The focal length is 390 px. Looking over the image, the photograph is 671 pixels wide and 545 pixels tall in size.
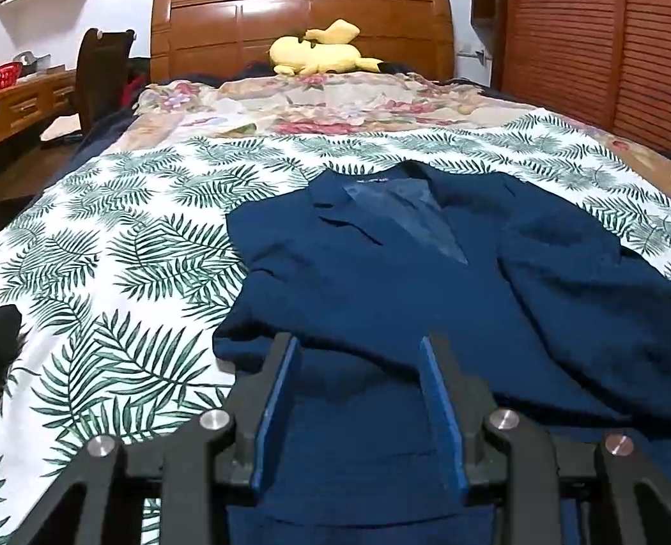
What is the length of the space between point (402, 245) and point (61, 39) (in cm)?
209.0

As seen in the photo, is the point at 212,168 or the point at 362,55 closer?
the point at 212,168

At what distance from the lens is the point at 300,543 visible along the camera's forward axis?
0.520 feet

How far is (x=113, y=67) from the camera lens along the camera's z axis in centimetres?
107.2

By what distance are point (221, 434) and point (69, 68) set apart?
219.7 centimetres

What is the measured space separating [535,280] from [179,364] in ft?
1.037

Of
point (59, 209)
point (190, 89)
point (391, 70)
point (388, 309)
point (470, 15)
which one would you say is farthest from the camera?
point (470, 15)

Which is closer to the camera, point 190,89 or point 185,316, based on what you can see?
point 185,316

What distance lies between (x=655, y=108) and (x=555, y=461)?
45.51 inches

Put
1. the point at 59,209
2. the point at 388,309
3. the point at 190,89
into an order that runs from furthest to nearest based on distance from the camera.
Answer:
the point at 190,89, the point at 59,209, the point at 388,309

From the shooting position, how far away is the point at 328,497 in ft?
0.598

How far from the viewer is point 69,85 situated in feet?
4.536

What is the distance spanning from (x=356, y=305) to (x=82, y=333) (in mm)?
242

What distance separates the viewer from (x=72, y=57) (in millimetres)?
1437

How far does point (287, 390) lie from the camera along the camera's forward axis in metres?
0.101

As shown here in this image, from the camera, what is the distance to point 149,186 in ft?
1.946

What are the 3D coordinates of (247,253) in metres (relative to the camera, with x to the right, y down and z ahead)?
(-0.085, -0.018, 0.371)

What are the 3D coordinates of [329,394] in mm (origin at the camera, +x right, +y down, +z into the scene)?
(-5, 78, 244)

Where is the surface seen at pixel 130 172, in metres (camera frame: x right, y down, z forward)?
(-0.414, -0.190, 0.690)

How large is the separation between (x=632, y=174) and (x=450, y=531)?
2.437 ft

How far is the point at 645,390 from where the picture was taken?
19.8cm

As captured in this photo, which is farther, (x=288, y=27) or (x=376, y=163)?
(x=288, y=27)

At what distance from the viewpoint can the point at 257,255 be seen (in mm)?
358
